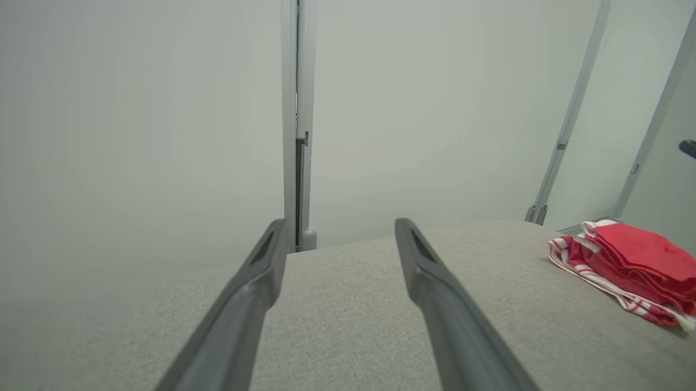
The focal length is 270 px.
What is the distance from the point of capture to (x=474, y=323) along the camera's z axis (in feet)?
0.202

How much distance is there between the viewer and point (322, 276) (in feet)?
1.132

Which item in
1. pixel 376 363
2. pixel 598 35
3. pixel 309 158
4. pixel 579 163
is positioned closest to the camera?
pixel 376 363

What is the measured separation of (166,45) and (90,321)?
18.47 inches

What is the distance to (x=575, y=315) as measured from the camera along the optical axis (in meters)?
0.298

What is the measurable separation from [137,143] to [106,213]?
0.165 meters

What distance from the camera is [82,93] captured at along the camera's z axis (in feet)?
1.465

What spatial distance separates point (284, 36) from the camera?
1.776 ft

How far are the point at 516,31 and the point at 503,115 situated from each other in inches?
9.43

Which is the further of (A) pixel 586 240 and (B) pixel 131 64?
(B) pixel 131 64

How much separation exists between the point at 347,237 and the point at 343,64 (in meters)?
0.463

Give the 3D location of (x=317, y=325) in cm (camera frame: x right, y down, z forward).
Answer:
(-3.0, 11.6, 26.4)

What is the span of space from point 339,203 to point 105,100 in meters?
0.539

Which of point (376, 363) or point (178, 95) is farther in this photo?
point (178, 95)

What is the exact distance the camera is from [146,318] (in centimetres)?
26.4

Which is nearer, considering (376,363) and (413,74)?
(376,363)

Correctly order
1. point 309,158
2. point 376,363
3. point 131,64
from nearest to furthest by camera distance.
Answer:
point 376,363 < point 131,64 < point 309,158

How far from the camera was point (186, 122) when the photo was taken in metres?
0.531

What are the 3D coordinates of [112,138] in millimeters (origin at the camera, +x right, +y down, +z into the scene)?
(-448, -133, 490)

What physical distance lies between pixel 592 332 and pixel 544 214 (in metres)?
1.027

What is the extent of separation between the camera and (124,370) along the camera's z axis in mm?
207

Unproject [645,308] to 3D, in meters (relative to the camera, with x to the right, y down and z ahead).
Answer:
(0.359, 0.121, 0.302)

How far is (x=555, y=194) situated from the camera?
43.89 inches
